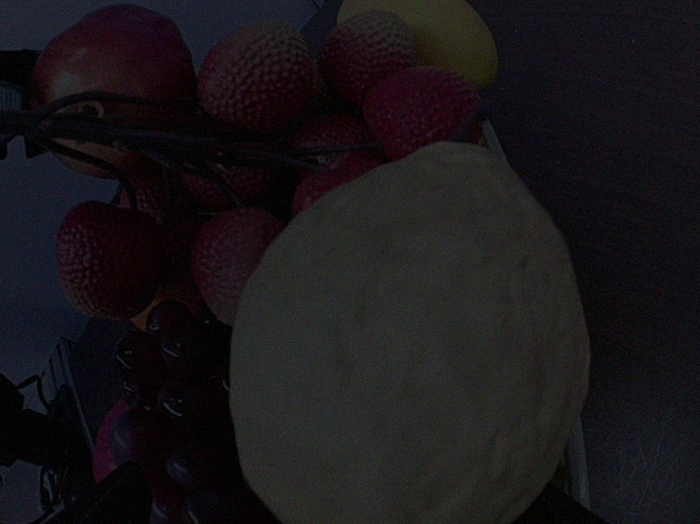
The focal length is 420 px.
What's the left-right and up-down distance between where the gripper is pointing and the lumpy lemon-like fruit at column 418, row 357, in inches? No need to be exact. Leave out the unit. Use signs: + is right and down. [+1, -2]
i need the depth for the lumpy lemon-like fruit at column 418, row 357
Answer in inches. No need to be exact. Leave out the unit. 2
